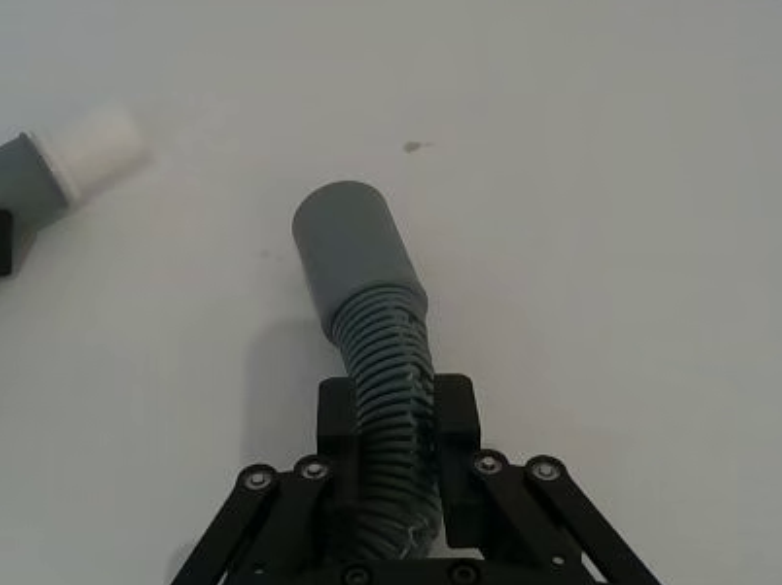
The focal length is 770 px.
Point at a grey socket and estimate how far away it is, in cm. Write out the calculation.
Position in the image: (343, 241)
Edge pixels: (305, 270), (400, 238)
Apparent size = √((400 - 305)² + (270 - 238)²) = 100 px
Actual size ≈ 2.5 cm
Depth = focal length · actual size / apparent size = 770 · 2.5 / 100 = 19.2 cm
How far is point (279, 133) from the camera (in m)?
0.239
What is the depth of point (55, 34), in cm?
27.3
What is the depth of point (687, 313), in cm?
19.7
